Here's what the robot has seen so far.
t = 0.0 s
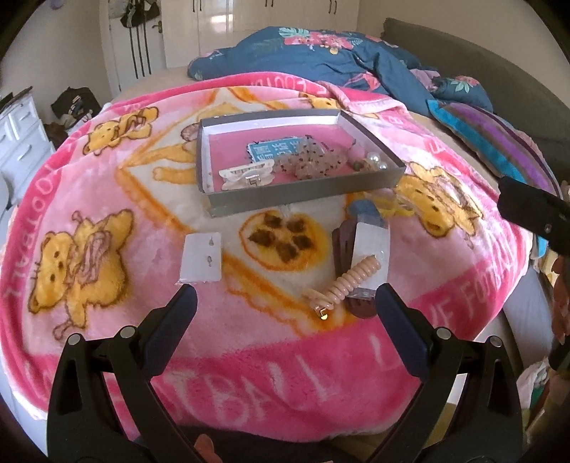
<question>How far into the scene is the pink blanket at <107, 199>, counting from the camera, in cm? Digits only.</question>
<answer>25.9</answer>
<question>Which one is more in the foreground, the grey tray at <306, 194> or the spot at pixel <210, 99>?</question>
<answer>grey tray at <306, 194></answer>
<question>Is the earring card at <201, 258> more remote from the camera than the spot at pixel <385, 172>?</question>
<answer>nope</answer>
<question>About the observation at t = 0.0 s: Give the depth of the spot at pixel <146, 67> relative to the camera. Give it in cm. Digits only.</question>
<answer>196.6</answer>
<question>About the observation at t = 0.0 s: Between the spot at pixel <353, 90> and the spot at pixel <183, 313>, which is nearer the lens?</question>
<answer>spot at pixel <183, 313></answer>
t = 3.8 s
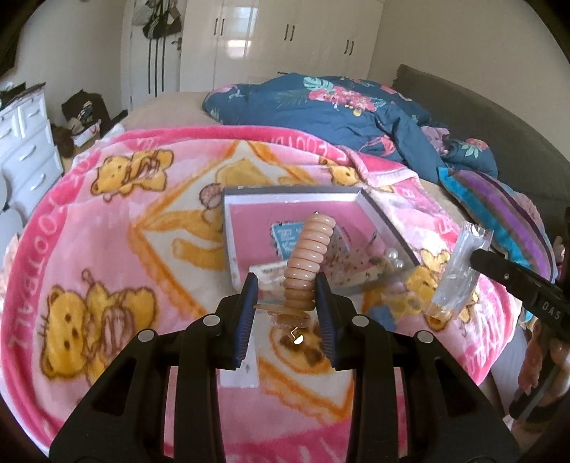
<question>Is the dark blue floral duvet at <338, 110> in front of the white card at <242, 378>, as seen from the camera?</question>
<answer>nope</answer>
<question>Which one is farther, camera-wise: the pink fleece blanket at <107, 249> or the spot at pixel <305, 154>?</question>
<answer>spot at pixel <305, 154></answer>
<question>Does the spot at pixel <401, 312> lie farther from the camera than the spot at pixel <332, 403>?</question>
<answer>yep</answer>
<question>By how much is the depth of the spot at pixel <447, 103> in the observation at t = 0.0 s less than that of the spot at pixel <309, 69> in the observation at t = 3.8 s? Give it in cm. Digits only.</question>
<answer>163.0</answer>
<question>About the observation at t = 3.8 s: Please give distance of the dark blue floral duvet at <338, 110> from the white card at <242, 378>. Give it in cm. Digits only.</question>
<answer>67.9</answer>
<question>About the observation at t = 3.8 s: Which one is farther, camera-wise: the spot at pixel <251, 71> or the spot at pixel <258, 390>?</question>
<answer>spot at pixel <251, 71></answer>
